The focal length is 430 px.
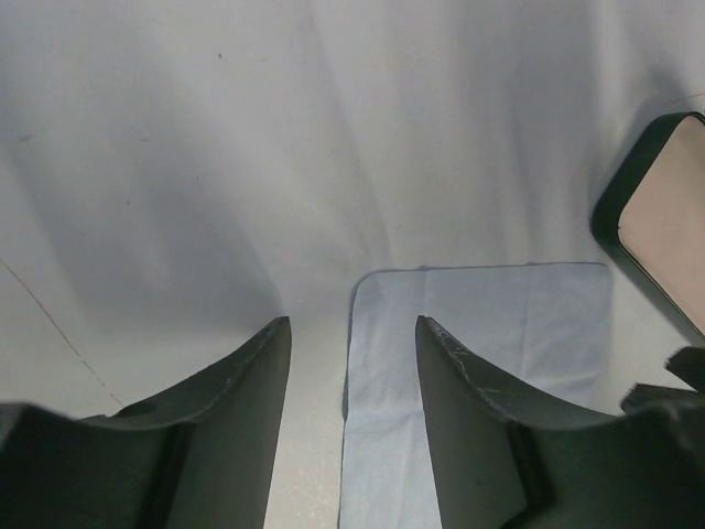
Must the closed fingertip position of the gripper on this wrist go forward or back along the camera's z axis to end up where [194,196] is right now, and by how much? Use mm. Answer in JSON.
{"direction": "back", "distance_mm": 18}

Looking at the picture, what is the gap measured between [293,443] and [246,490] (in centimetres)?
7.7

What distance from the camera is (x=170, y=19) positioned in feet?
0.388

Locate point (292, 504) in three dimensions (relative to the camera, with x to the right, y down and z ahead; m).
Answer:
(-0.025, 0.094, 0.170)

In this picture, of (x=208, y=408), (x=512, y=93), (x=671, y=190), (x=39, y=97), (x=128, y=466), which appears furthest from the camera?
(x=671, y=190)

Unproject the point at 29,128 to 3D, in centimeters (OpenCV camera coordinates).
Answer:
(-8.6, -3.7, 11.2)

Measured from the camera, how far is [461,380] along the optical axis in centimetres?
9.0

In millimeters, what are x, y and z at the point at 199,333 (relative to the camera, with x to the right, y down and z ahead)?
(-51, 21, 141)

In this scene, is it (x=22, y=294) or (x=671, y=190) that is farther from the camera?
(x=671, y=190)

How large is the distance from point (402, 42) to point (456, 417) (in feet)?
0.397

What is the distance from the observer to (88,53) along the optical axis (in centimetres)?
11.3

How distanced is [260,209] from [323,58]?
52 millimetres

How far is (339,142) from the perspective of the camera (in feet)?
0.473

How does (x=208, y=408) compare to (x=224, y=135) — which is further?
(x=224, y=135)

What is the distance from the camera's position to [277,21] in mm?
128

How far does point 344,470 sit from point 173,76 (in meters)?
0.155

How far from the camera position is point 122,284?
0.423 feet

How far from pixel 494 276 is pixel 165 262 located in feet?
0.418

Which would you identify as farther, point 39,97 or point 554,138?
point 554,138

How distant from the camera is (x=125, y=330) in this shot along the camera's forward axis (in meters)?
0.132

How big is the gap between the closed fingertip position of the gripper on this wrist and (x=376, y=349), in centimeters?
2.5

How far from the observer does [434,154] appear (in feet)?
0.519

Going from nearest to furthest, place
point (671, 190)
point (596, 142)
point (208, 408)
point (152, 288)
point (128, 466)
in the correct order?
point (128, 466)
point (208, 408)
point (152, 288)
point (596, 142)
point (671, 190)

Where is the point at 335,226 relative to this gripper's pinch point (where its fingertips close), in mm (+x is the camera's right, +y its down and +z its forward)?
(-5, -32, 1)

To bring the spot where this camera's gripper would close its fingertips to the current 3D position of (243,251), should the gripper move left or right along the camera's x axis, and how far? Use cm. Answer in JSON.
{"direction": "left", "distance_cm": 3.5}

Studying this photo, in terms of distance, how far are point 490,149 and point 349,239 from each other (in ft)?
0.220

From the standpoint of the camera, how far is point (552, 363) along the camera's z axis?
20.8 centimetres
